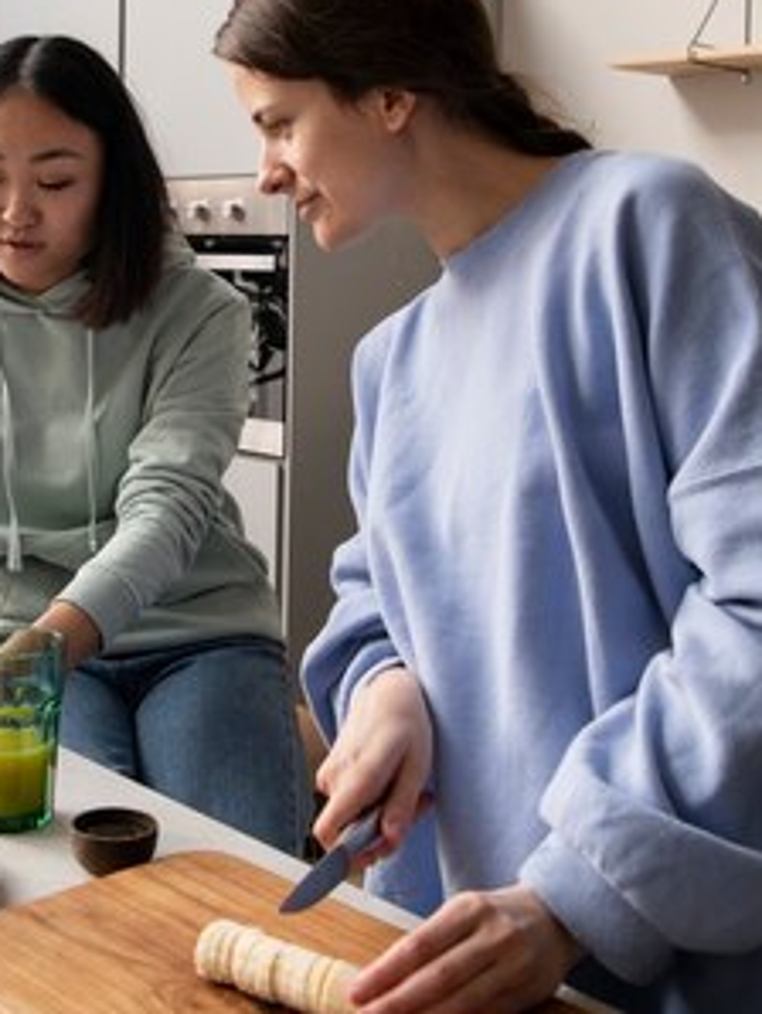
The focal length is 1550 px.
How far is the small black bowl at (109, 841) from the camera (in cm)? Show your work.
Endpoints: (70, 837), (159, 837)
True size ≈ 6.3 cm
Apparent size = 159 - 70 = 89 px
Depth = focal length × true size / apparent size = 1550 × 6.3 / 89 = 109.7 cm
